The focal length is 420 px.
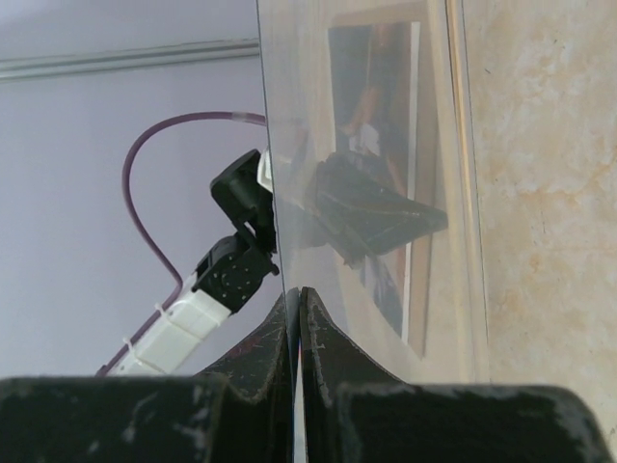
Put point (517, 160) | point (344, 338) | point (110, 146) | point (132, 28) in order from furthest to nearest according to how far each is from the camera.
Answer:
point (110, 146) > point (132, 28) > point (517, 160) > point (344, 338)

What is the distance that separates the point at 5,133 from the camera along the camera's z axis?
83.7cm

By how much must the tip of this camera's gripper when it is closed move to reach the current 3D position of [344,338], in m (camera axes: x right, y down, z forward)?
(0.011, 0.003, -0.054)

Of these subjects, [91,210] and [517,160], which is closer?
[517,160]

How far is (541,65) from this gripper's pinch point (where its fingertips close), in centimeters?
23.7

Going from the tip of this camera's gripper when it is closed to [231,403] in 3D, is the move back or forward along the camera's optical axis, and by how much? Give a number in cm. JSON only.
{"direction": "back", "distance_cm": 11.2}

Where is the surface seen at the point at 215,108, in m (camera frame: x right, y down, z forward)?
(-0.205, -0.271, 0.922)

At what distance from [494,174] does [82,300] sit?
31.78 inches

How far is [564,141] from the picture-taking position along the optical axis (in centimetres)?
26.4

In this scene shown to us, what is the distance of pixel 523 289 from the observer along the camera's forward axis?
32.6 centimetres

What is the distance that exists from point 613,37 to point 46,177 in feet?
3.07

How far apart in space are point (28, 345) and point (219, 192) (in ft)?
2.10

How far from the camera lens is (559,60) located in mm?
257

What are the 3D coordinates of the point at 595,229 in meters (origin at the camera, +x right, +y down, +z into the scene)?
(0.177, -0.001, 0.253)

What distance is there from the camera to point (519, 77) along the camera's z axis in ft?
0.96

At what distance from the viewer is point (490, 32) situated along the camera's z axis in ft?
1.02

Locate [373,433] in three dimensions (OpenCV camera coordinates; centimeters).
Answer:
(0.5, 1.5, 3.1)

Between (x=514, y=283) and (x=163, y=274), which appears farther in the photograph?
(x=163, y=274)

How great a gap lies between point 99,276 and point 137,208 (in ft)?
0.51

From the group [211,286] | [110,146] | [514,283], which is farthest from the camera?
[110,146]

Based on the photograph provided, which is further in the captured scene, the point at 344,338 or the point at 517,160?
the point at 517,160

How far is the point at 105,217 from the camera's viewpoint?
86.0 centimetres

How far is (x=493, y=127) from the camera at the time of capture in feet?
1.07

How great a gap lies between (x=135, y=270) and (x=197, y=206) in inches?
7.17

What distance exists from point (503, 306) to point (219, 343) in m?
0.66

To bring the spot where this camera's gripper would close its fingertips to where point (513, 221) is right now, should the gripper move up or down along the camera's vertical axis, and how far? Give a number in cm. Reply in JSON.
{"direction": "up", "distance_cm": 2.9}

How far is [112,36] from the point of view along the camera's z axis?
82.8 cm
